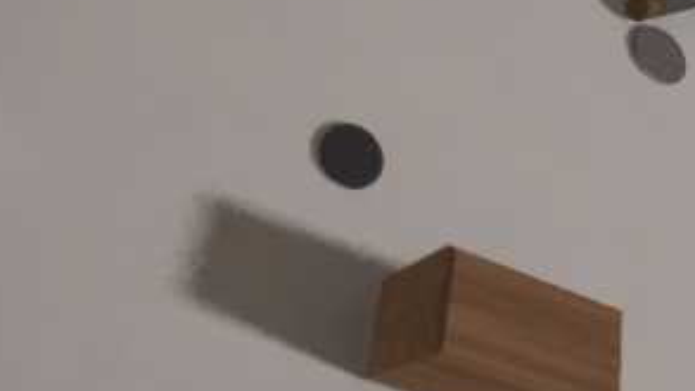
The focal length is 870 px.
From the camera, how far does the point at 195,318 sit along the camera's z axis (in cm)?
20.9

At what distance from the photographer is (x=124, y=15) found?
0.227 meters

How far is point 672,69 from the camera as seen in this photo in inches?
12.34

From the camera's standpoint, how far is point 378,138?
0.250 m

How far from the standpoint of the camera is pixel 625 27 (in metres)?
0.313

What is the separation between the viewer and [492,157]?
0.266m

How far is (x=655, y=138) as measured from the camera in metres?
0.300

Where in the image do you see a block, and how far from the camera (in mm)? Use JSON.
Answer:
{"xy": [496, 344], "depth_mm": 201}

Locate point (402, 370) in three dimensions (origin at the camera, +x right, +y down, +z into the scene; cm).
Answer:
(1.3, 4.1, 20.9)

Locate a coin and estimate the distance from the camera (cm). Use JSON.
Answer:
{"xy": [352, 155], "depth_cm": 24.2}

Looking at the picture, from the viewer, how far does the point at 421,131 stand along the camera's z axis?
0.257 meters

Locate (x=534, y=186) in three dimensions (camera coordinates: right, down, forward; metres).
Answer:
(0.057, -0.003, 0.270)
